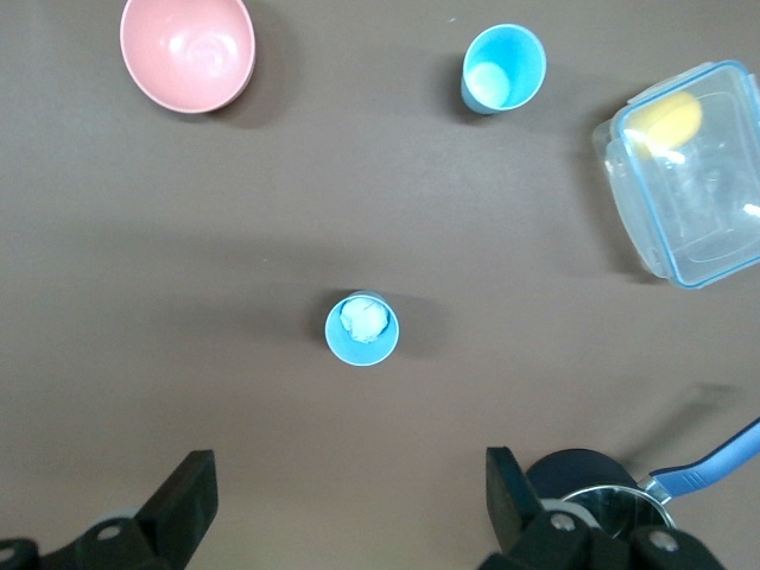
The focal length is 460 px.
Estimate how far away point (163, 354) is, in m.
0.569
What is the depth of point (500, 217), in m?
0.532
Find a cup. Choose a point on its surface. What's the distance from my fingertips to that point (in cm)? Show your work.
Where the fingertips would meet: at (352, 454), depth ≈ 16.4 cm
Cup: at (505, 59), depth ≈ 48.8 cm
Ahead = object depth − fingertip depth = 48.8 − 16.4 = 32.4 cm
Right of the fingertips ≈ 14.2 cm
Down from the fingertips ≈ -30.2 cm
Distance = √(ahead² + right² + down²) = √(32.4² + 14.2² + (-30.2)²) = 46.5 cm
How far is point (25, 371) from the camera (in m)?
0.575
